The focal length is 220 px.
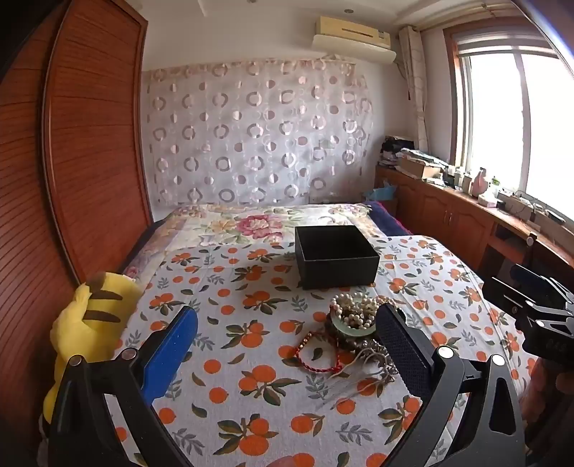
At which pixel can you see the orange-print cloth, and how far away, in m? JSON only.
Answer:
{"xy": [251, 359], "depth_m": 0.239}

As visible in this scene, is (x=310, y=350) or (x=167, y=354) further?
(x=310, y=350)

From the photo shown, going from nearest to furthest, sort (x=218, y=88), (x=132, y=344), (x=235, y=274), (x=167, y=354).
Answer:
1. (x=167, y=354)
2. (x=132, y=344)
3. (x=235, y=274)
4. (x=218, y=88)

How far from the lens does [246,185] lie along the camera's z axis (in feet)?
6.989

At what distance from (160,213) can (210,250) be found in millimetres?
2043

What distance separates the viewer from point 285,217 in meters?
1.358

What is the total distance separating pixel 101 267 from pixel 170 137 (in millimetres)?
1620

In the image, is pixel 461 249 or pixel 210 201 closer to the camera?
pixel 461 249

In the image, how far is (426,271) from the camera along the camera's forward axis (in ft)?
1.274

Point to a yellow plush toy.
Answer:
(86,316)

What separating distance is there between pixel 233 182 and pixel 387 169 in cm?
157.9

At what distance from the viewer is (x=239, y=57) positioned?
1510 millimetres

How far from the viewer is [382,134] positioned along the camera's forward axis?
2.032 m

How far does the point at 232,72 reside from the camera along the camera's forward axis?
1.579 metres

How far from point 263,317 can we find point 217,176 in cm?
200.7

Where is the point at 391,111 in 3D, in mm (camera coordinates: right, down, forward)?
(1164, -1467, 1916)

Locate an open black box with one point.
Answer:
(335,257)

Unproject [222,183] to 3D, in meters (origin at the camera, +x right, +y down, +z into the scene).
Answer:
(-0.638, -0.603, 2.080)

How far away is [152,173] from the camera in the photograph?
6.205ft

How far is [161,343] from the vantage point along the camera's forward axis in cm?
7.1
